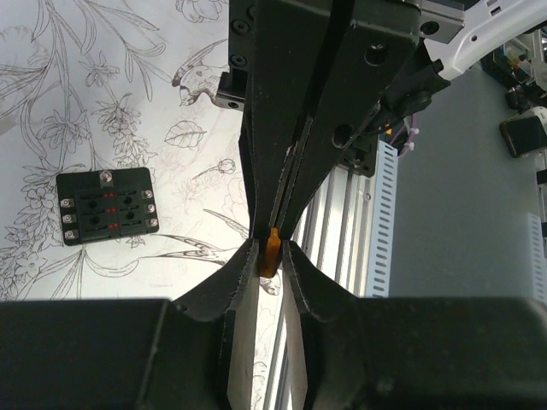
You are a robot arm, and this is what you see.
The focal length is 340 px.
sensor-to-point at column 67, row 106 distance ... 339 millimetres.
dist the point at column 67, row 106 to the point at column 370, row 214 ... 390 millimetres.
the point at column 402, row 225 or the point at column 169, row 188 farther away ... The point at column 402, row 225.
